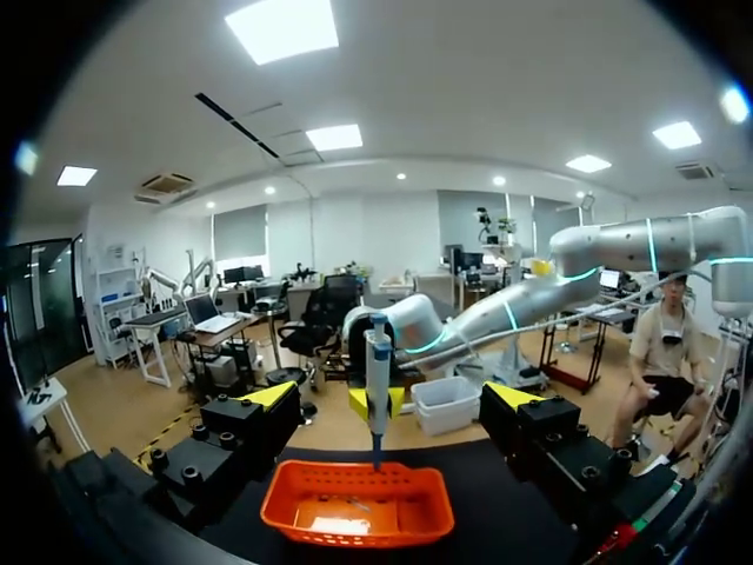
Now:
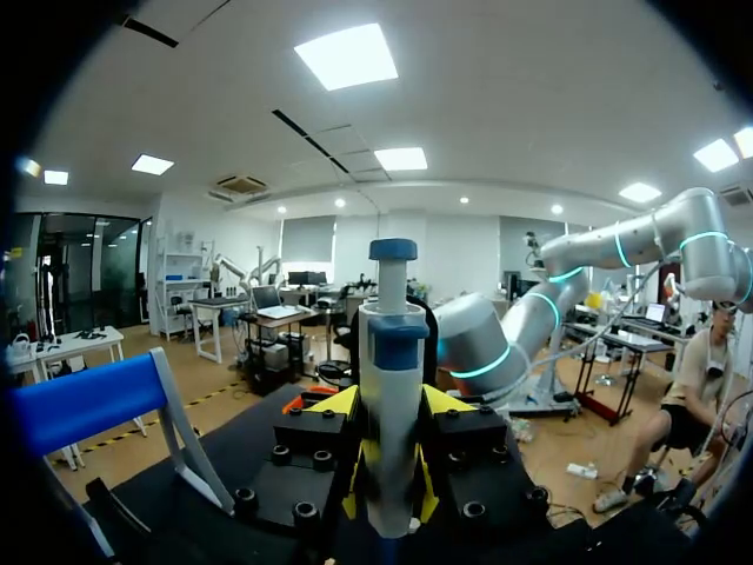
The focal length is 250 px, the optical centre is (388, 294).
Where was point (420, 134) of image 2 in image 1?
[356, 110]
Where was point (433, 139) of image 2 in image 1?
[370, 115]
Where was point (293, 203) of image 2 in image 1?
[222, 196]
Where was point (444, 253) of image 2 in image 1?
[382, 233]
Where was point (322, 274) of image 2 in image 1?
[258, 268]
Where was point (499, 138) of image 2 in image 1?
[444, 111]
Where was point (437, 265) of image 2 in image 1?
[376, 245]
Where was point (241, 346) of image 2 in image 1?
[187, 364]
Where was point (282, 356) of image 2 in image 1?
[230, 368]
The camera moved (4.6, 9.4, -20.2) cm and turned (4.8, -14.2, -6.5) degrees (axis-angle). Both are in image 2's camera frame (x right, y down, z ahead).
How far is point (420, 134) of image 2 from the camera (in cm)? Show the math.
In image 1: (356, 110)
Lens distortion: too large to triangulate
Depth by eye ≈ 223.8 cm
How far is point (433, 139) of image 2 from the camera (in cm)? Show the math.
In image 1: (370, 115)
Lens distortion: too large to triangulate
Depth by eye ≈ 231.8 cm
